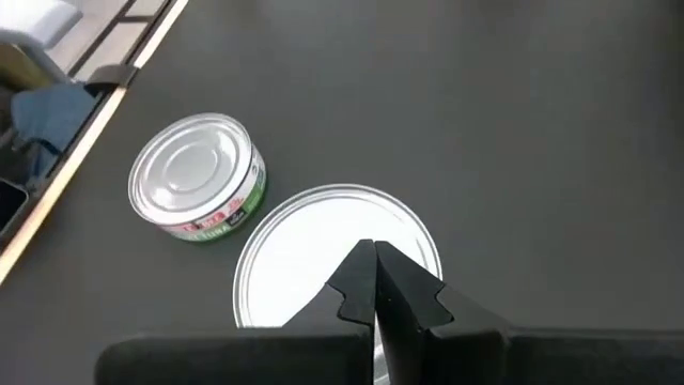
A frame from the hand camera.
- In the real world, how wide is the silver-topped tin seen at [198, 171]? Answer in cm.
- It's about 8.0 cm across.
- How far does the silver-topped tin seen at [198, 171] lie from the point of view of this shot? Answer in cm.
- Around 22.3 cm.
